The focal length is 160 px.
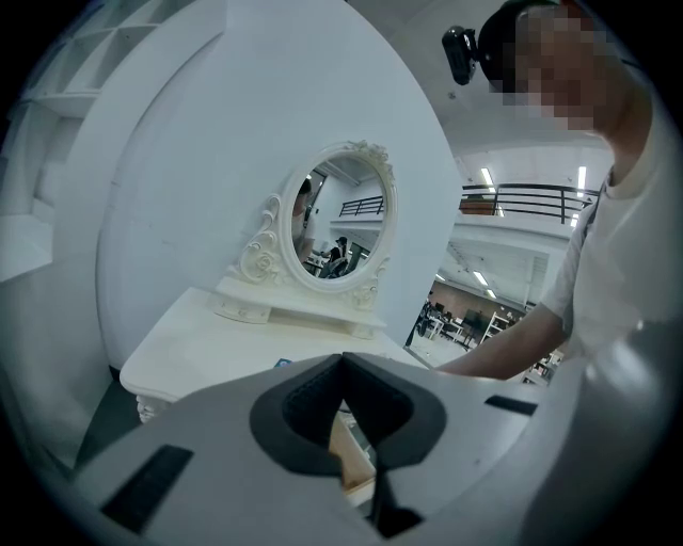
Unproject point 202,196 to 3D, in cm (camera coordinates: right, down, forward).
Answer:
(-48.2, -26.9, 43.4)

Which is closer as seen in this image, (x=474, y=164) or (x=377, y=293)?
(x=377, y=293)

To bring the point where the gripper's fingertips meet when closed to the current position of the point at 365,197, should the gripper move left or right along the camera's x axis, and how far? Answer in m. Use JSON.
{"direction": "right", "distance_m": 0.113}

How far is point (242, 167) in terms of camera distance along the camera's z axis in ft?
1.532

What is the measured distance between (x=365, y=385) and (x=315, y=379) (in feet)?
0.096

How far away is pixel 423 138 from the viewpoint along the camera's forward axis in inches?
29.63

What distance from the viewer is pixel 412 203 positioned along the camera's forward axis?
0.822 metres

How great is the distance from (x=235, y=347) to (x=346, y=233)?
593 millimetres

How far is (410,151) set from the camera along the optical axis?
0.732 meters

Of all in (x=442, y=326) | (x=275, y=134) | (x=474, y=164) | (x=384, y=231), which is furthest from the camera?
(x=442, y=326)

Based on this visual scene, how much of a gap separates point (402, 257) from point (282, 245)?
0.653 m

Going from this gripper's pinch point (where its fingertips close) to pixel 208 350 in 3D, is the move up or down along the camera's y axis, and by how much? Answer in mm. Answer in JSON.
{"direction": "down", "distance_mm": 123}

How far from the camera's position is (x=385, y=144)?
0.656m

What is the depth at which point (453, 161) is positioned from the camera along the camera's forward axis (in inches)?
37.65

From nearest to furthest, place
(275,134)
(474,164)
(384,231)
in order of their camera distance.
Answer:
(275,134) → (384,231) → (474,164)

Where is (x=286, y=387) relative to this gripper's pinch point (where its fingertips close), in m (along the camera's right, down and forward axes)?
(-0.033, 0.000, -0.046)

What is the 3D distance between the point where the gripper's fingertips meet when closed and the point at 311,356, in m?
0.404

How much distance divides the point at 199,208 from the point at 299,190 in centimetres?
37.2

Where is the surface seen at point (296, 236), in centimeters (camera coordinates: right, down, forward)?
(-16.8, -14.4, 60.7)

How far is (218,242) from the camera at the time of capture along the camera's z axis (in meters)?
0.498

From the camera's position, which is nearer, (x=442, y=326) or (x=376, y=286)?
(x=376, y=286)

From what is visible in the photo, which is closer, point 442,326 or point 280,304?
point 280,304

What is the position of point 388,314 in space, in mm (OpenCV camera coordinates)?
(304, 253, 953)

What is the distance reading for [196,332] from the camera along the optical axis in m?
0.315

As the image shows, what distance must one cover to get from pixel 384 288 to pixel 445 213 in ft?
2.476

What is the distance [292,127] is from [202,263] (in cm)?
62.2

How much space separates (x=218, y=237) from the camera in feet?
1.622
